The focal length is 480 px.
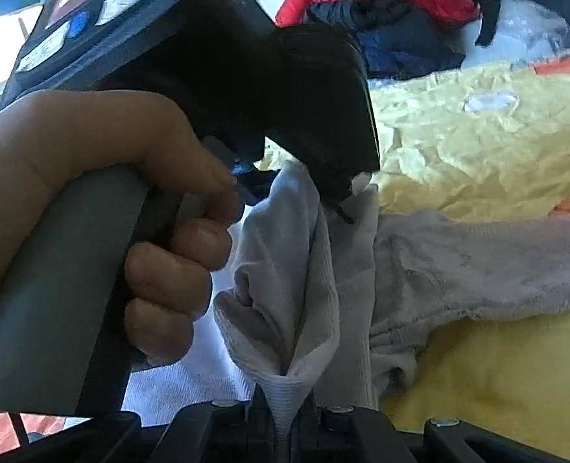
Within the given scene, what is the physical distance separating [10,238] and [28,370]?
31mm

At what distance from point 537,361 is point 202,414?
134 millimetres

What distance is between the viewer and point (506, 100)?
1.526 ft

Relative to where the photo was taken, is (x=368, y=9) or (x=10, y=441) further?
(x=368, y=9)

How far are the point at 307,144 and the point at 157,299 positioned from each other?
0.09 metres

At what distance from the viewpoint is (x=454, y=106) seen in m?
0.50

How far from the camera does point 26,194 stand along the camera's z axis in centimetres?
10.1

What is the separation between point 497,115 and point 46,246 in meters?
0.43

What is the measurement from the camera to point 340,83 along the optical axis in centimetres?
16.7

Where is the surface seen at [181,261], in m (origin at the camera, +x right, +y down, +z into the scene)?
(-0.030, 0.008, 0.135)

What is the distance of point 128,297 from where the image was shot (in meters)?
0.12

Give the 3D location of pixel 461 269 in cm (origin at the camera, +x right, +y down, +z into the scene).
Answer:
(8.1, 1.7, 21.2)

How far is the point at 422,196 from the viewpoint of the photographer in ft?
1.05

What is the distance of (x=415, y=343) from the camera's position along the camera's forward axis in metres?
0.19

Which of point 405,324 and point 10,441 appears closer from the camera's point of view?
point 405,324

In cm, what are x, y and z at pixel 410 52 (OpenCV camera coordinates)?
(38.0, -55.1, 137.7)

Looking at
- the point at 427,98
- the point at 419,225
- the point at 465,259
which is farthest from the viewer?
the point at 427,98

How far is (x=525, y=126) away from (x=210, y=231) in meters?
0.35

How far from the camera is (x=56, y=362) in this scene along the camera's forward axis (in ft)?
0.32

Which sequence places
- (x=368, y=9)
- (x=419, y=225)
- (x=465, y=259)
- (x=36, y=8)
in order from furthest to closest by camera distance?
(x=36, y=8), (x=368, y=9), (x=419, y=225), (x=465, y=259)

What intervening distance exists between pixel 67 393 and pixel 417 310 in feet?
0.48

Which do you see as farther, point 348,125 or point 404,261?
point 404,261

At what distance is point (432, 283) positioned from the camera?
0.21 m
